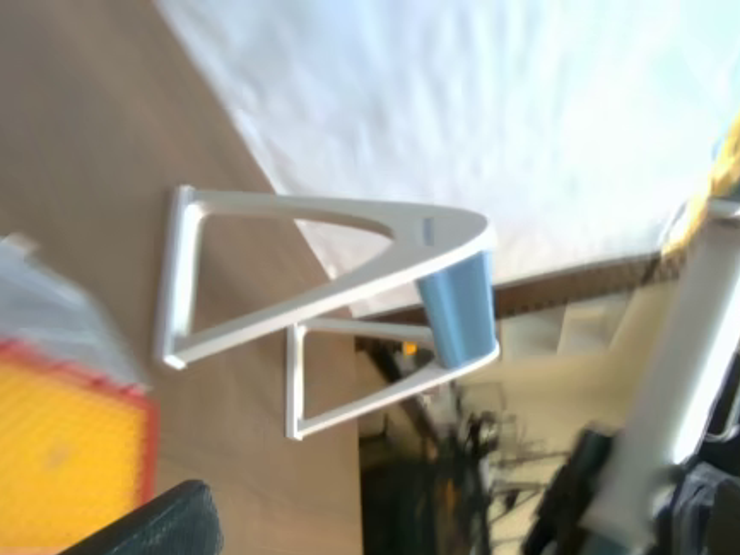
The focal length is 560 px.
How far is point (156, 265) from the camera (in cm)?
45.2
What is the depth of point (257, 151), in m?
0.71
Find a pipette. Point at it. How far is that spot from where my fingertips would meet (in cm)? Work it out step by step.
Where the fingertips would meet: at (452, 514), depth ≈ 9.6 cm
Pipette: at (679, 385), depth ≈ 25.1 cm
Forward = object depth − fingertip depth = 25.1 − 9.6 = 15.5 cm
Right of the fingertips ≈ 10.4 cm
Down from the fingertips ≈ -0.1 cm
Straight-line distance = √(forward² + right² + down²) = √(15.5² + 10.4² + (-0.1)²) = 18.7 cm
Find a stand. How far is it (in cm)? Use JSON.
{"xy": [351, 287], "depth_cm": 44.4}
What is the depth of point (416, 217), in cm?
46.3
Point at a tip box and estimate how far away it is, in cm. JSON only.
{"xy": [26, 453], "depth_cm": 23.2}
